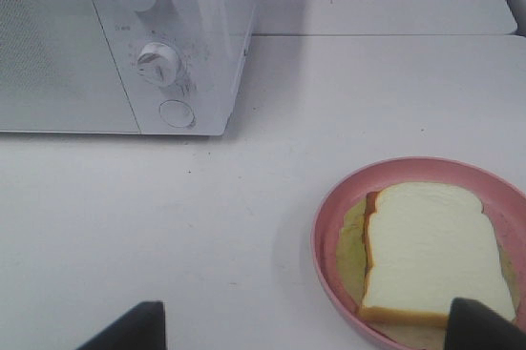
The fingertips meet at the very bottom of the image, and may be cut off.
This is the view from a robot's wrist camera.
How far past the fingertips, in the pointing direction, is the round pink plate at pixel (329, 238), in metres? The round pink plate at pixel (329, 238) is 0.284 m ahead.
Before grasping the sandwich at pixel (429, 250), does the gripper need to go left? No
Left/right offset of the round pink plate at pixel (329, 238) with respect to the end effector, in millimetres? About 28 mm to the right, I think.
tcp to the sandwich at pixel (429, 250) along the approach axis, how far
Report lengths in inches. About 9.2 in, forward only.
